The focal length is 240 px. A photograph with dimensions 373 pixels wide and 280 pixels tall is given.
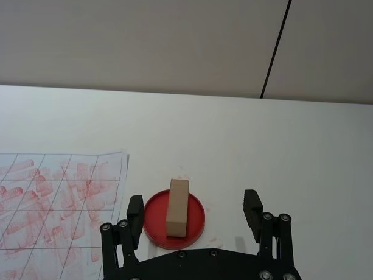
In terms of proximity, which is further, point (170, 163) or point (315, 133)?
point (315, 133)

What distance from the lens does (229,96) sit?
16.23 inches

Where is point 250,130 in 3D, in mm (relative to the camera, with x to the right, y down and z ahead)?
(95, -15, 355)

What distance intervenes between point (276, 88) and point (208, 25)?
156 millimetres

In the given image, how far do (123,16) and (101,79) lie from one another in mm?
112

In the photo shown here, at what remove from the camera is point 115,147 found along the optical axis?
1.042 feet

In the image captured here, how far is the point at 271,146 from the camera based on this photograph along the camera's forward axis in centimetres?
33.4

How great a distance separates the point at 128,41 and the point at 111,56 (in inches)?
1.47

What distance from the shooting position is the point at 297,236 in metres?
0.242

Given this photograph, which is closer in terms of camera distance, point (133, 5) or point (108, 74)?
point (133, 5)

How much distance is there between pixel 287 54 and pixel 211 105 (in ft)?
0.447

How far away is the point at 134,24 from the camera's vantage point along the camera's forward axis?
333mm

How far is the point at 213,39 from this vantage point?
346mm

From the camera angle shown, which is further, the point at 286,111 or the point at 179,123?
the point at 286,111

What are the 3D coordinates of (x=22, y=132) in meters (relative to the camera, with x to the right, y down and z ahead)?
(-0.224, -0.010, 0.324)

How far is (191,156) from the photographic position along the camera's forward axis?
1.031 feet

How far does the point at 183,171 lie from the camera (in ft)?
0.976

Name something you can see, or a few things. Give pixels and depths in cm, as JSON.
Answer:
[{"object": "stamp", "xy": [177, 206], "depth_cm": 22.2}]
